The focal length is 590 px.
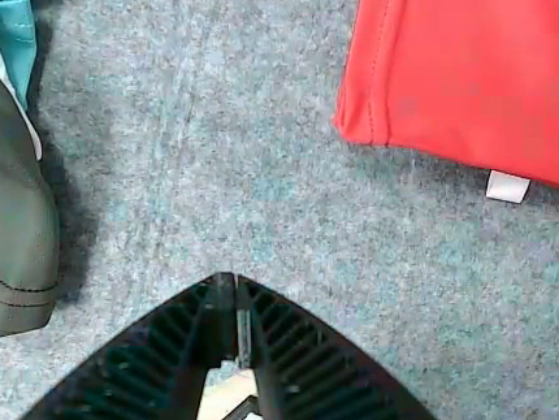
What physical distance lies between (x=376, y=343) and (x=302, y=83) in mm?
112

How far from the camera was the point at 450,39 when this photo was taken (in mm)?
225

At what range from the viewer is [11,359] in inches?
10.22

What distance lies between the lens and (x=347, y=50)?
0.232 metres

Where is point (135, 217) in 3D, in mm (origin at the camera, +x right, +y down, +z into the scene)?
(-60, 3, 246)

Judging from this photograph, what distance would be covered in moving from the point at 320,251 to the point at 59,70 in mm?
130

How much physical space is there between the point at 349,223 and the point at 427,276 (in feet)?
0.127

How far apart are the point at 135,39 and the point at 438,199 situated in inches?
5.43

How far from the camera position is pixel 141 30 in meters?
0.234

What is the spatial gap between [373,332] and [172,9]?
0.508ft

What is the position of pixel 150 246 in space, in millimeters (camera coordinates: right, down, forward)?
(-55, 15, 248)

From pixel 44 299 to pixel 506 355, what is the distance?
188 millimetres

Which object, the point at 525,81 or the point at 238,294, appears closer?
the point at 238,294

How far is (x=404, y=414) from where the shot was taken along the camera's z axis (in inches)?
3.54

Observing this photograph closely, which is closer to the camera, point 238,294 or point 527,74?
point 238,294

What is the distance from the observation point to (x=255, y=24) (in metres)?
0.232

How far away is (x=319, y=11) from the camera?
23.0 centimetres

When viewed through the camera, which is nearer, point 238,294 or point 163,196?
point 238,294

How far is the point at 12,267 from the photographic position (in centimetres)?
22.2

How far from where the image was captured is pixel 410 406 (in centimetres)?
9.2

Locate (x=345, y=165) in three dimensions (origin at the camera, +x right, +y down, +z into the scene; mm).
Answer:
(27, -18, 239)
